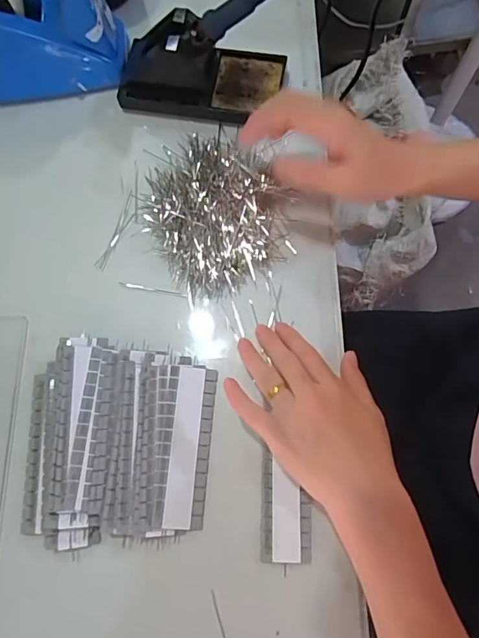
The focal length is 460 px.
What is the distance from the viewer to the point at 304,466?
12.43 inches

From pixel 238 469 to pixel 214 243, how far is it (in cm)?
20.1

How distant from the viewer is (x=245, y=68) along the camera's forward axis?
46.5cm

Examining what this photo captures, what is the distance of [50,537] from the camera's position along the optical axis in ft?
1.166

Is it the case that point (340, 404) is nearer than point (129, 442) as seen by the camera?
Yes

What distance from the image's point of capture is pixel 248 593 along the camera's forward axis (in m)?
0.350

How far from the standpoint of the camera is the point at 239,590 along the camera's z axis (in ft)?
1.155

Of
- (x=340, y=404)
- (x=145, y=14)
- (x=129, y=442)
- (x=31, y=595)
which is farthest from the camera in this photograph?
(x=31, y=595)

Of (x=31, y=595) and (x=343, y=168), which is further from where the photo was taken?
(x=31, y=595)

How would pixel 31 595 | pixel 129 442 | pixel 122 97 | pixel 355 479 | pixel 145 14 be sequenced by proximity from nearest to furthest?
pixel 355 479
pixel 129 442
pixel 122 97
pixel 145 14
pixel 31 595

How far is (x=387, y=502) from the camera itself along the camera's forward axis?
11.77 inches

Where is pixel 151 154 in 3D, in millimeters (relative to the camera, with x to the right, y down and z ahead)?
(-85, -163, 451)

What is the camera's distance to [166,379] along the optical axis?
0.383 metres

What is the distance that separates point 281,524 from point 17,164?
42.2 centimetres

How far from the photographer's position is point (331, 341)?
389 millimetres

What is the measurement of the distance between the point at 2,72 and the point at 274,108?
0.945ft

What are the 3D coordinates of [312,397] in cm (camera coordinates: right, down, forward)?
(5.4, 5.7, 33.4)

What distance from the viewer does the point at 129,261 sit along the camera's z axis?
1.391 feet

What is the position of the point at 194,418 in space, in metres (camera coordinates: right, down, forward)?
(-0.036, 0.082, 0.378)

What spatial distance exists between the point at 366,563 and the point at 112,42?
1.649ft

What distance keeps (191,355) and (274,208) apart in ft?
0.520

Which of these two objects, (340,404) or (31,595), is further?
(31,595)
